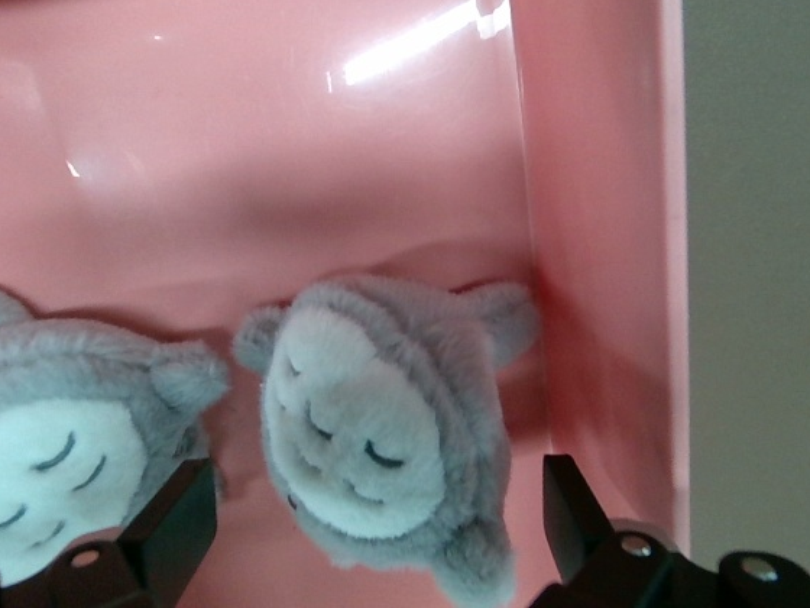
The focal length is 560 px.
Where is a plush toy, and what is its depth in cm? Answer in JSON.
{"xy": [388, 455], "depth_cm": 15.0}
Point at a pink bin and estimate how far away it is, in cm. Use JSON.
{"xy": [217, 112], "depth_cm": 19.2}
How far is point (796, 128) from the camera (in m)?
0.195
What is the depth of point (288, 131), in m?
0.194
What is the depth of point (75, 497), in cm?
15.8
